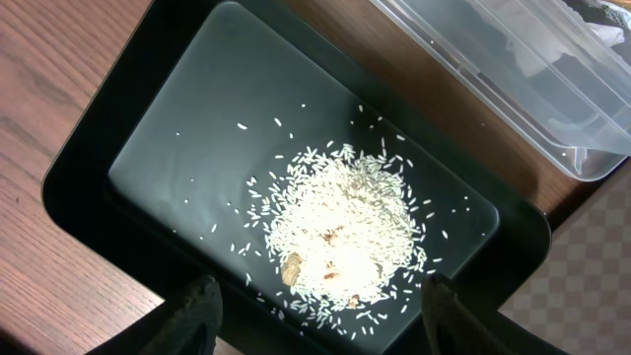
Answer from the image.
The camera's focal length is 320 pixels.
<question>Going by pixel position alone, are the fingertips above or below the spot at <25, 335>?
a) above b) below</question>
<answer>a)</answer>
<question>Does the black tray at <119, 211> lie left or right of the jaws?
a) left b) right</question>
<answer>a)</answer>
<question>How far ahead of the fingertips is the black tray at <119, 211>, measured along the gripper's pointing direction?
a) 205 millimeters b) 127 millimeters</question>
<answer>b)</answer>
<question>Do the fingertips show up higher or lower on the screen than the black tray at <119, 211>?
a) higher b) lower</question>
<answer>b)</answer>
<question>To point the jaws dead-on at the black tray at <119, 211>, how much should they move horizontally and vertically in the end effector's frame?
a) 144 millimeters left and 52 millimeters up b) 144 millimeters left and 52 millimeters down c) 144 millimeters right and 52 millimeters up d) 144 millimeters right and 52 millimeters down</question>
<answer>b)</answer>
